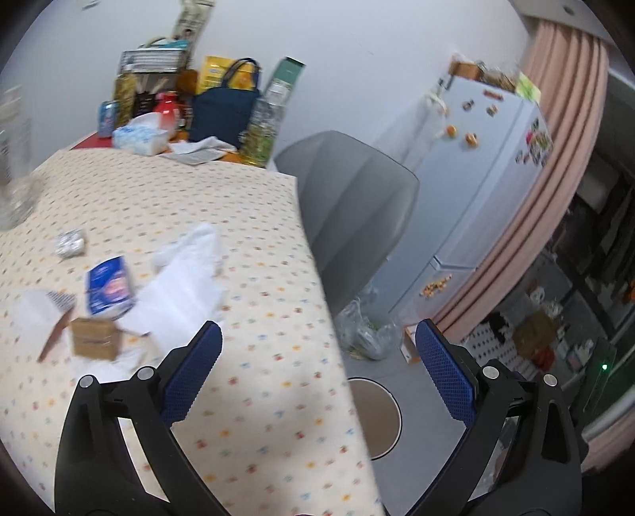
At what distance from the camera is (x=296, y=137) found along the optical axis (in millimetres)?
1005

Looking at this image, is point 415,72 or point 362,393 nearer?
point 362,393

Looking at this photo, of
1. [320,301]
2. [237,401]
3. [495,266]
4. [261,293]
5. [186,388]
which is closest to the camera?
[186,388]

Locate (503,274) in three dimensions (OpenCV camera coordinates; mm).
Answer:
(1010, 112, 1038)

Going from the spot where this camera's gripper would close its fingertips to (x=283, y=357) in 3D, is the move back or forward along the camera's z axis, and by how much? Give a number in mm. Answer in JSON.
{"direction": "forward", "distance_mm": 111}

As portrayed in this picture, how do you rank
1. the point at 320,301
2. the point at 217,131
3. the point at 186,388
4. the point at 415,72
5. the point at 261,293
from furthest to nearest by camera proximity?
the point at 415,72 → the point at 217,131 → the point at 320,301 → the point at 261,293 → the point at 186,388

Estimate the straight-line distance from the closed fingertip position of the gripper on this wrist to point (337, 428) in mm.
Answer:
153

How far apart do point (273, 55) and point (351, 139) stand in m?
0.505

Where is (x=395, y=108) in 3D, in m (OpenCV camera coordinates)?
(0.385, -0.721, 1.008)

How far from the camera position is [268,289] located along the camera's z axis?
1.015 feet

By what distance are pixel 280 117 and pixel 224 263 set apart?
448 mm

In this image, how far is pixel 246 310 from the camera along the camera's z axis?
0.884ft

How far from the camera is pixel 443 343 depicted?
8.4 centimetres

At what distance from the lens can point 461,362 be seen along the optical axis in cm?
7.1

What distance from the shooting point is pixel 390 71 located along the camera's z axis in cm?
86.8

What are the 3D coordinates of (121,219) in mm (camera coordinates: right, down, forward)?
(-300, -53, 283)

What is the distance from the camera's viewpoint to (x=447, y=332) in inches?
52.51

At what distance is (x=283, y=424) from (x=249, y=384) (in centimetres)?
5.0

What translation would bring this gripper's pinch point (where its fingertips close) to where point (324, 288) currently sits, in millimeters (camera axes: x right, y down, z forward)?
(22, 70, 610)

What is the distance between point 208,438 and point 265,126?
2.088 ft

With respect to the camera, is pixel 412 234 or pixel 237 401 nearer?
pixel 237 401

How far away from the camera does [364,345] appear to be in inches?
42.32

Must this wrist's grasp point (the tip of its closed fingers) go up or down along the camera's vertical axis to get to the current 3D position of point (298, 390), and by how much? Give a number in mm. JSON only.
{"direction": "down", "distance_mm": 102}

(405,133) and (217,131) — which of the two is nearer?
(217,131)

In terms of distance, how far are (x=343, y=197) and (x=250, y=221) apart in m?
0.398

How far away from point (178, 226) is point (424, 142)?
3.741 ft

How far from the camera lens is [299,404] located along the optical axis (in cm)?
20.5
